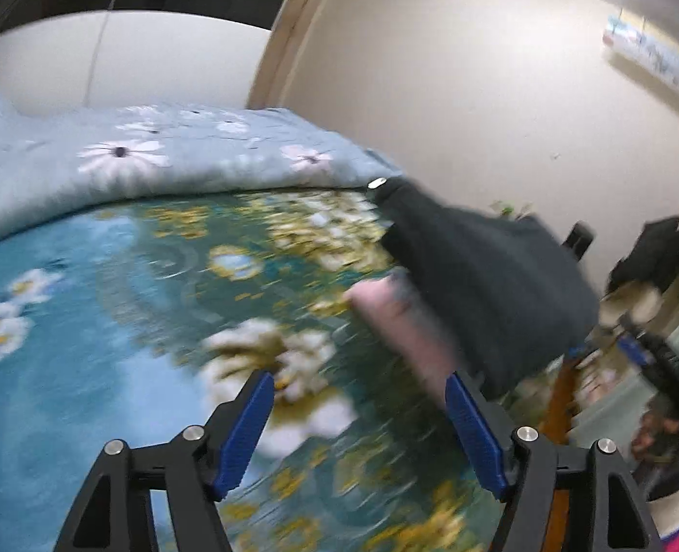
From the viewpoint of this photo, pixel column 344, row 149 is 83 cm away.
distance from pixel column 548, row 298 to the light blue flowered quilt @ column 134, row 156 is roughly 66 cm
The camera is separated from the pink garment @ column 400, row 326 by 34 cm.
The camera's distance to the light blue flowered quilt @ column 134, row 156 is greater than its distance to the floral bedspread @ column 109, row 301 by 14 cm.
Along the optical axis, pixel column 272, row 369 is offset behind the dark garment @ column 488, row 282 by 8 cm.
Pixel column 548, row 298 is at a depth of 24 cm.
